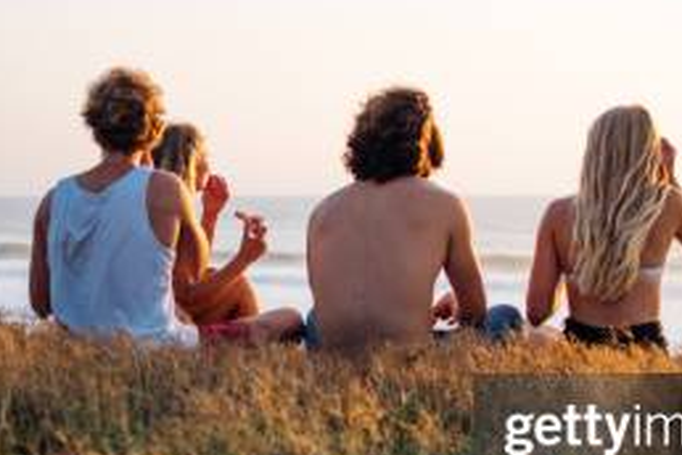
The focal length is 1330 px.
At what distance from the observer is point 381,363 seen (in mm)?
5618

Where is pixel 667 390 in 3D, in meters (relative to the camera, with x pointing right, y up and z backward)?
(1.35, -0.67, -5.51)

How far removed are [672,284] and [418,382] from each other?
73.7 ft

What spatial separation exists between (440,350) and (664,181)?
1.74 metres

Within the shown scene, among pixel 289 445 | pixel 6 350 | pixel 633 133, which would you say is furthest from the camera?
pixel 633 133

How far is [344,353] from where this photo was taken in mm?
6573

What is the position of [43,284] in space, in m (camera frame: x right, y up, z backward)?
(-1.58, -0.30, -7.03)

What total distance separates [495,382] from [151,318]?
80.9 inches

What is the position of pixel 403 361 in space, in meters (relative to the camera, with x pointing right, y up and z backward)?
(0.27, -0.59, -5.88)

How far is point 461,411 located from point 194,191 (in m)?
2.85

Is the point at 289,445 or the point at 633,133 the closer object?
the point at 289,445

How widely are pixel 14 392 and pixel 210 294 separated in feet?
8.32

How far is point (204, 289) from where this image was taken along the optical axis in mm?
7372

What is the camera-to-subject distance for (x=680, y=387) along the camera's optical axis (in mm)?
5573

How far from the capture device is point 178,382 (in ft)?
17.1

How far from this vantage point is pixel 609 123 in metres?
6.60

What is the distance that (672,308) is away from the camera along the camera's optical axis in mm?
22789

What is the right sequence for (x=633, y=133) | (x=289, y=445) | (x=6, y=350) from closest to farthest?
1. (x=289, y=445)
2. (x=6, y=350)
3. (x=633, y=133)

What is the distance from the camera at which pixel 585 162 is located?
668 centimetres

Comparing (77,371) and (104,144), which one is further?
(104,144)

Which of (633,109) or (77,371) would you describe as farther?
(633,109)

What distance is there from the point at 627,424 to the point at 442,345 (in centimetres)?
117

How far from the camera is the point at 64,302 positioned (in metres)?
6.78
